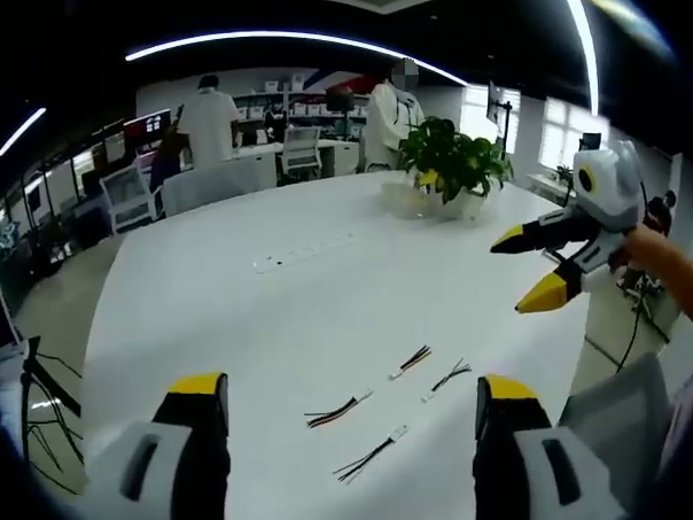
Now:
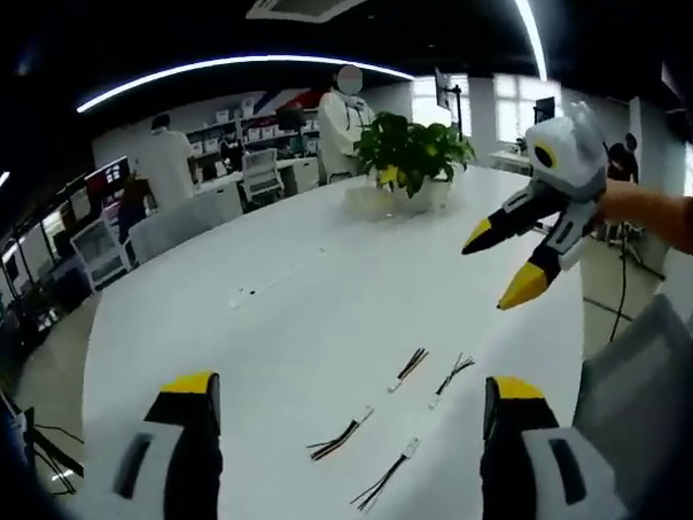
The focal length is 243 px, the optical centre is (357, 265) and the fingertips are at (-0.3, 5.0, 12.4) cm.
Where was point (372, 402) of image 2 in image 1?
[372, 385]
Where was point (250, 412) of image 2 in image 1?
[257, 374]
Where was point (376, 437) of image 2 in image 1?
[370, 417]
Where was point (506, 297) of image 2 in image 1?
[525, 300]
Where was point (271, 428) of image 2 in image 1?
[275, 392]
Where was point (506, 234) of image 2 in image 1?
[535, 246]
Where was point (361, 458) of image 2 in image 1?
[353, 433]
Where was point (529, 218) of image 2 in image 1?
[559, 238]
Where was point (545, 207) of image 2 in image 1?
[577, 231]
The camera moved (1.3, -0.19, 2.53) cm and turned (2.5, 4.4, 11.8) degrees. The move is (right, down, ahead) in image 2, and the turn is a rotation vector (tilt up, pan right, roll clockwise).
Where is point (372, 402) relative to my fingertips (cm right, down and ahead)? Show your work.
Match in image 1: (372, 385)
Lens distortion: too large to triangulate
Estimated depth ≈ 26.0 cm
Right of the camera ≈ 1.8 cm
Down from the camera ≈ 16.7 cm
From the fingertips = (right, down, depth) - fingertips = (1.8, 16.7, 26.0) - (-0.3, 5.0, 12.4) = (2.1, 11.7, 13.6) cm
Between the fingers? no
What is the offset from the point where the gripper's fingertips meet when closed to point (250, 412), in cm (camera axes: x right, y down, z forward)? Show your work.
Match in image 1: (257, 374)
Lens distortion: too large to triangulate
Estimated depth ≈ 25.0 cm
Right of the camera ≈ -13.8 cm
Down from the camera ≈ 19.1 cm
From the fingertips = (right, down, depth) - fingertips = (-13.8, 19.1, 25.0) - (-0.3, 5.0, 12.4) = (-13.5, 14.1, 12.6) cm
Between the fingers? no
